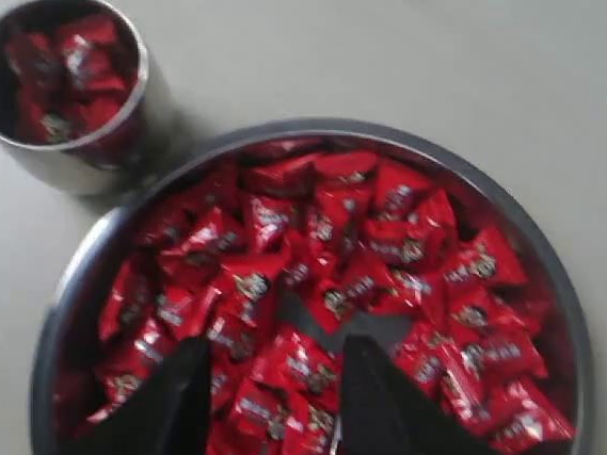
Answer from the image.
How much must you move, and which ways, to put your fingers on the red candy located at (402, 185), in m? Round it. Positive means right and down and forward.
+0.06, -0.01, +0.14

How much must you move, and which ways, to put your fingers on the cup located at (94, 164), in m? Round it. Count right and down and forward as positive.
-0.07, -0.02, +0.10

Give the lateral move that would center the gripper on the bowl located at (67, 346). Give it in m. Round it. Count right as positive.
-0.09

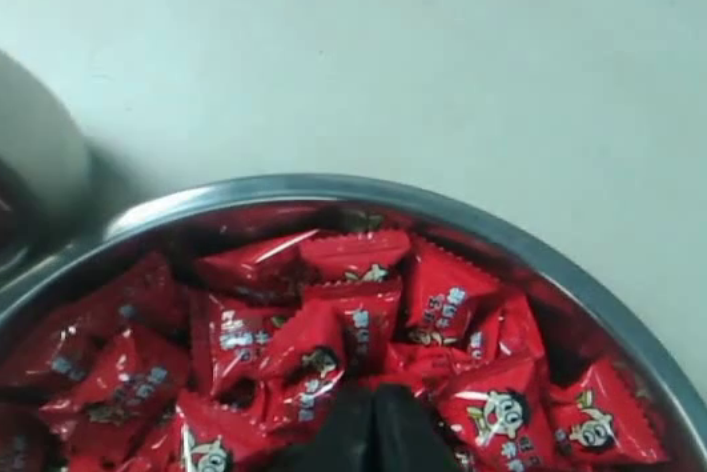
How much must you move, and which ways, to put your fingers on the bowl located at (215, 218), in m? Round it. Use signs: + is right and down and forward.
-0.04, -0.02, +0.07

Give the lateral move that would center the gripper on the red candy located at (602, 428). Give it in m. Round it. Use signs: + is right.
+0.06

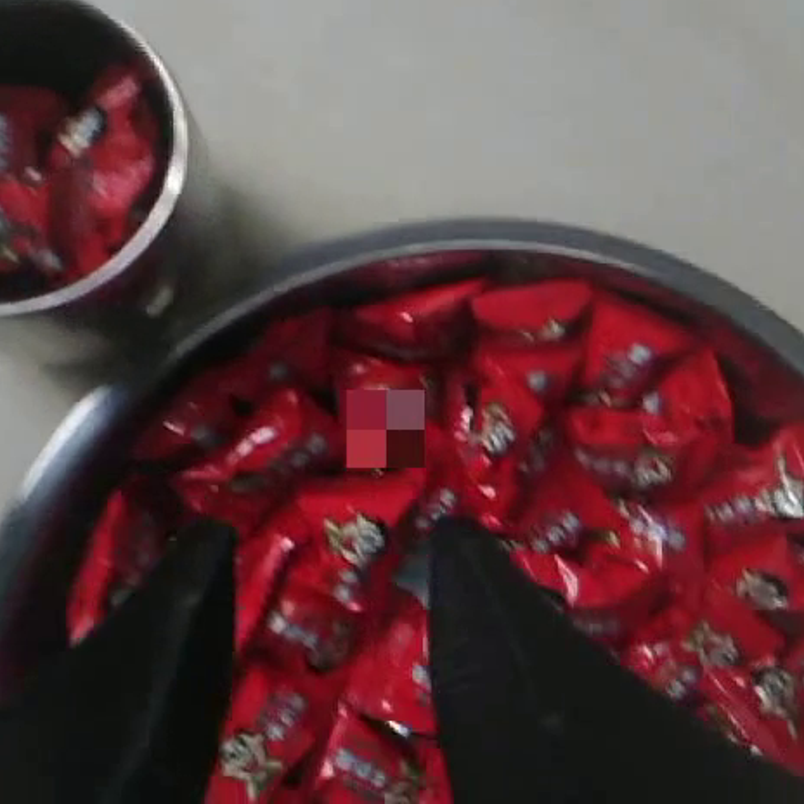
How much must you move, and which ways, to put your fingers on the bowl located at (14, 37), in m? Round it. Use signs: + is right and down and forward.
-0.06, -0.07, +0.08

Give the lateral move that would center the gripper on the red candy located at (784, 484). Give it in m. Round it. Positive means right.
+0.11

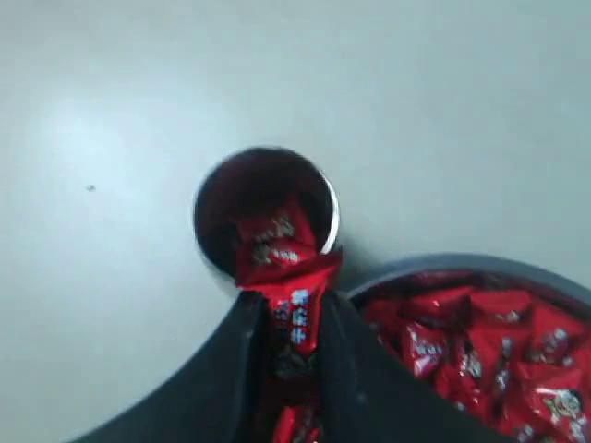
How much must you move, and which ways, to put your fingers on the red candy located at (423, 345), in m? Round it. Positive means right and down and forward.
+0.07, +0.08, +0.09

